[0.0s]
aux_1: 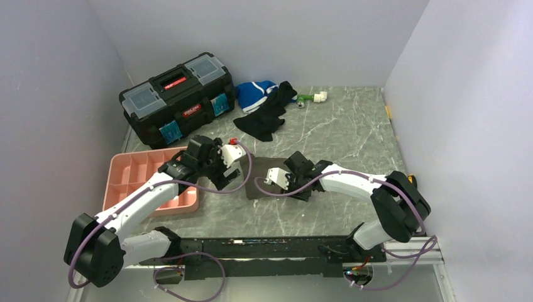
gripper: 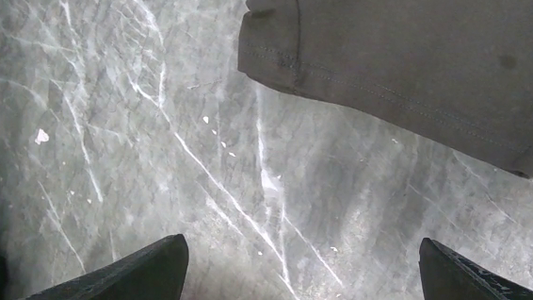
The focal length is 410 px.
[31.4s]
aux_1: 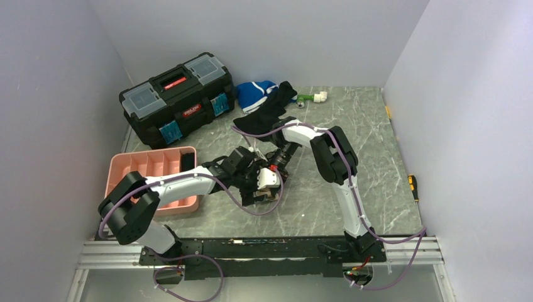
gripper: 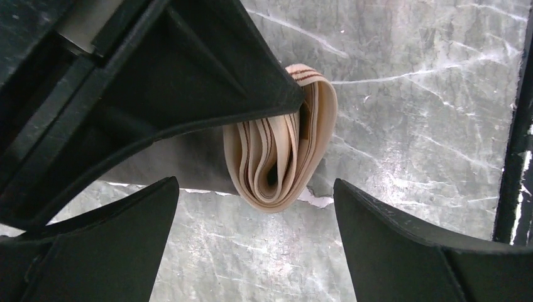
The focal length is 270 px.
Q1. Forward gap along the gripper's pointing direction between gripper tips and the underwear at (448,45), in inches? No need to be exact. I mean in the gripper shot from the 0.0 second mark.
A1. 5

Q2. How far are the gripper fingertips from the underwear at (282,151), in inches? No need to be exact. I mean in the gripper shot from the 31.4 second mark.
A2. 1

